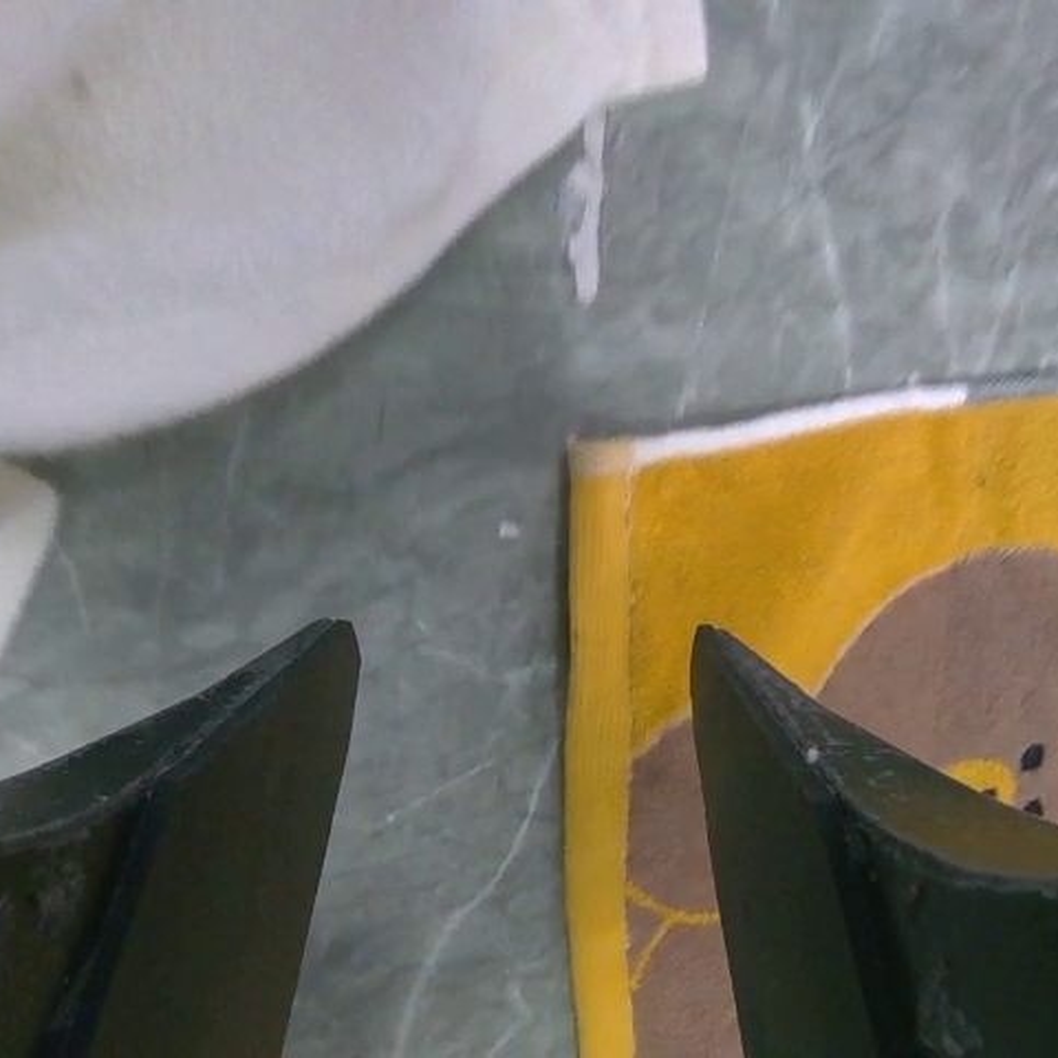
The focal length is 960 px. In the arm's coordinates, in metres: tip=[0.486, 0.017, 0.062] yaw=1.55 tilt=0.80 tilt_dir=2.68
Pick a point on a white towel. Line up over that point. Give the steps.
White towel: at (14, 221)
Going straight down, the gripper lands at: (428, 577)
Offset right in the picture: about -0.067 m
Offset up in the picture: about 0.062 m
Picture right, in the arm's axes = (cos(yaw), sin(yaw)) = (cos(1.55), sin(1.55)) = (0.021, 1.000)
Picture up, in the arm's axes = (-sin(yaw), cos(yaw)) = (-1.000, 0.021)
Move = offset right * picture right + offset up * picture up = -0.067 * (0.021, 1.000) + 0.062 * (-1.000, 0.021) = (-0.063, -0.066) m
Goal = tip + move = (0.486, 0.017) + (-0.063, -0.066) = (0.423, -0.049) m
Length of the move = sqrt((-0.063)^2 + (-0.066)^2) = 0.091 m
Lined up already (within 0.02 m)? 0.091 >= 0.02, so no
